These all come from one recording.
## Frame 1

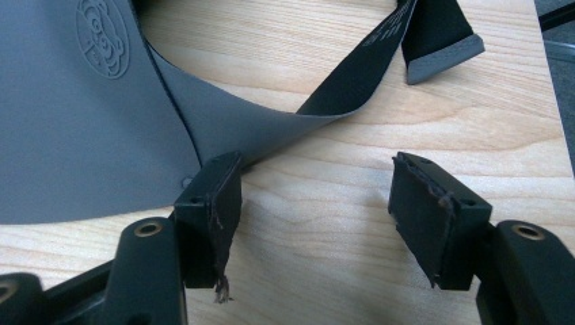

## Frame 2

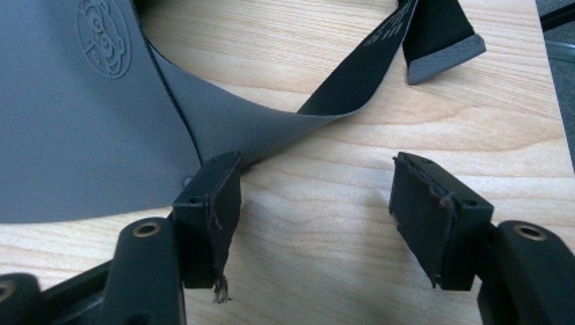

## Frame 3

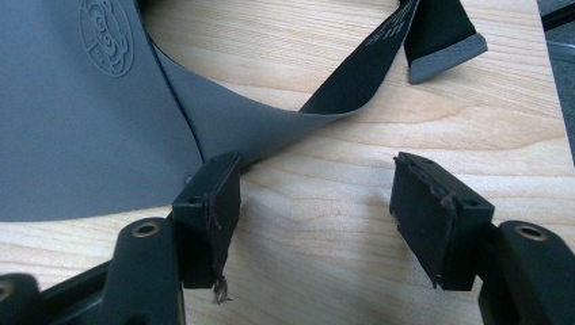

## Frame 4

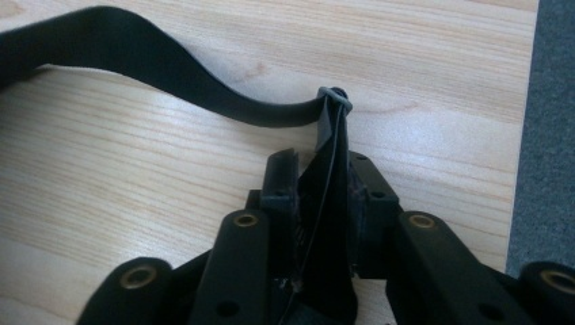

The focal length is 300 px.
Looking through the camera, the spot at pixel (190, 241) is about 11 cm away.
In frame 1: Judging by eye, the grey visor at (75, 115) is 10 cm from the camera.
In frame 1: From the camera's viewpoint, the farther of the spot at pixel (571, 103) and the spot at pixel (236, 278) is the spot at pixel (571, 103).
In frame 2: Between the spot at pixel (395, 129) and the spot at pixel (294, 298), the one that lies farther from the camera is the spot at pixel (395, 129).
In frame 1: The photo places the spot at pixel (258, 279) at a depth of 10 cm.
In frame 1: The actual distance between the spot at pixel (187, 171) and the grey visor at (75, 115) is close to 4 cm.
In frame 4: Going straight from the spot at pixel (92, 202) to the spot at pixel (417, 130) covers 13 cm.
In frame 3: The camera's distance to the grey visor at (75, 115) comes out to 10 cm.
